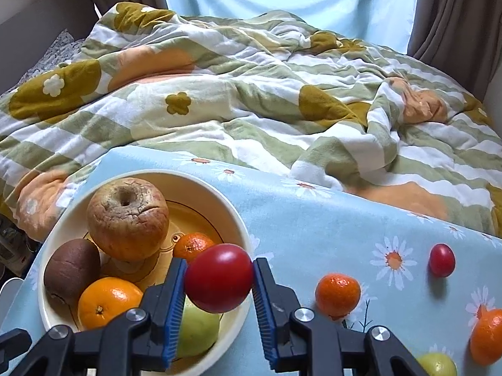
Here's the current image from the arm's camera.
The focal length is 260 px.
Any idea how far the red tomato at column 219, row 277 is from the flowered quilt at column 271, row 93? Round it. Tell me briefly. approx 58 cm
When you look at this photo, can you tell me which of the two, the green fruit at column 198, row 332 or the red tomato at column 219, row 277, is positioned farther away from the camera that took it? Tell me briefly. Probably the green fruit.
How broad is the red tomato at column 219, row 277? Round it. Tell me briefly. Something like 3 cm.
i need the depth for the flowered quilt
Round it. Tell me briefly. Looks like 59 cm.
